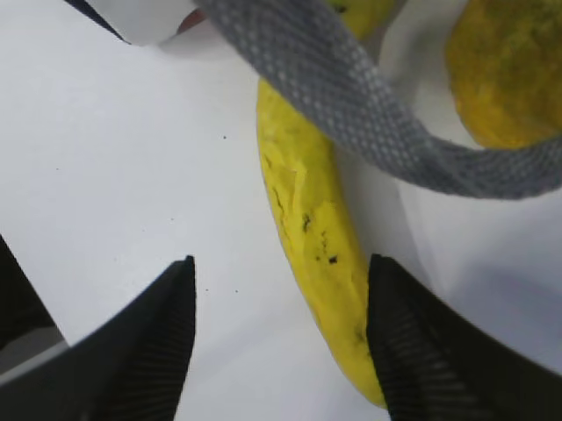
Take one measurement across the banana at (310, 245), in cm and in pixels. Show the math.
Actual span ~ 2.7 cm
Endpoints: (286, 253), (354, 233)
Span in pixels = sqrt((354 - 286)**2 + (253 - 233)**2) = 71 px
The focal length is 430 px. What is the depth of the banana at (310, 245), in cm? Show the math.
Distance = focal length * actual span / span in pixels = 430 * 2.7 / 71 = 16.4 cm
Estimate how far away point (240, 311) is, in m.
0.237
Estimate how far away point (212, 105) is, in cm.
22.3
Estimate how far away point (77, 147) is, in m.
0.238
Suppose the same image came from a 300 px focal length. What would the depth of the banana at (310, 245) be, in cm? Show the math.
Distance = focal length * actual span / span in pixels = 300 * 2.7 / 71 = 11.4 cm
